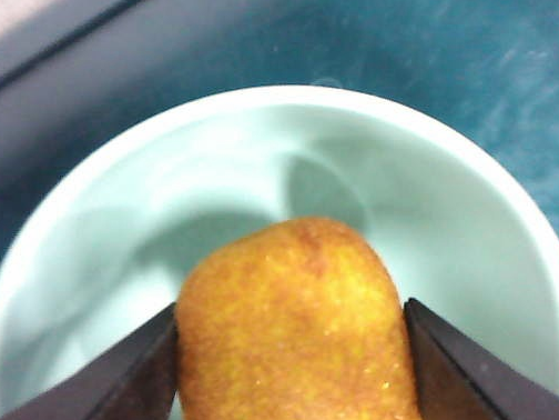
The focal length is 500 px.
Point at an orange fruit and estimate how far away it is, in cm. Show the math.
Position in the image: (295, 366)
Opposite edges: (179, 346), (406, 335)
Size in the image = √((406 − 179)² + (346 − 335)²) = 227 px
Real size ≈ 4.9 cm
Distance = focal length × real size ÷ size in the image = 500 × 4.9 ÷ 227 = 10.8 cm
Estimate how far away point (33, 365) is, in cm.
11.7
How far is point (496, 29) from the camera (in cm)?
16.1
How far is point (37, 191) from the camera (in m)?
0.157
